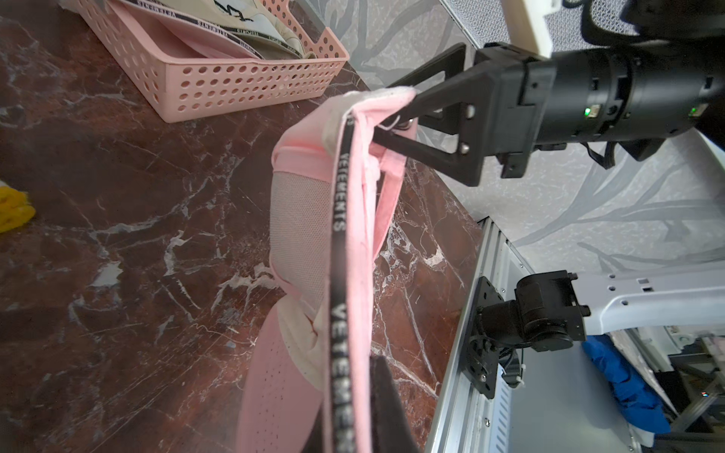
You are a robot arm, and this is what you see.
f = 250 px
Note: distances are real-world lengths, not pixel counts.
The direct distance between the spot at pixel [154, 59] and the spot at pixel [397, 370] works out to 39 centimeters.
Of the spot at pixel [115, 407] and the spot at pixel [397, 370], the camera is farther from the spot at pixel [397, 370].
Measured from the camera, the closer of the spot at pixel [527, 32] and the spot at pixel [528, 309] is the spot at pixel [527, 32].
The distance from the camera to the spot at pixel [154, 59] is 22 centimeters.
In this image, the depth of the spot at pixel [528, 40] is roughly 15 centimeters.
